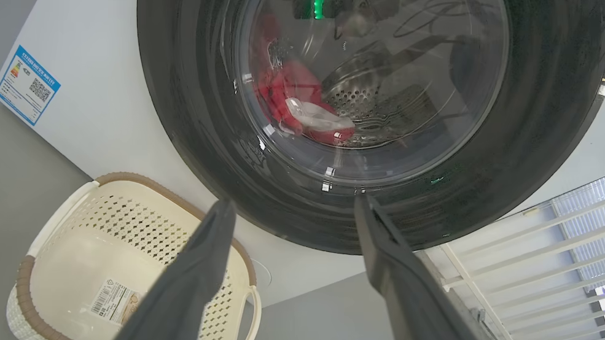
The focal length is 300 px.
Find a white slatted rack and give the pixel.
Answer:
(587,245)

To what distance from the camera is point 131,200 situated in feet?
1.389

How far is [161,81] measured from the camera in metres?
0.317

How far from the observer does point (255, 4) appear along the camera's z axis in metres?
0.307

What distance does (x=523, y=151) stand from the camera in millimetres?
315

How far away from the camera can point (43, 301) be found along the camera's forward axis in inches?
14.15

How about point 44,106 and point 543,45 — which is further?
point 44,106

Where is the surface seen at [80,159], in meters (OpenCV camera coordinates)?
(-0.325, -0.014, 0.433)

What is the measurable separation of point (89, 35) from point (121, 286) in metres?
0.341

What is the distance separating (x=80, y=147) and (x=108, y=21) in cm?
20.0

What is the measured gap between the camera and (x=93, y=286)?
41.0 centimetres

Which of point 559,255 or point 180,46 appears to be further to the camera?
point 559,255

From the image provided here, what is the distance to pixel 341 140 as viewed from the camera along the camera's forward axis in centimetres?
42.7

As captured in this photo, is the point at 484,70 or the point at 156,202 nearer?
the point at 484,70

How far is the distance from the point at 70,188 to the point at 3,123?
0.405 feet

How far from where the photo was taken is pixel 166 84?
0.318 meters

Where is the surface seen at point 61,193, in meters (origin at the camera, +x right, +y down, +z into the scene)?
(-0.350, 0.034, 0.429)

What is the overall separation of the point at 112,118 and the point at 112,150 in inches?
2.12
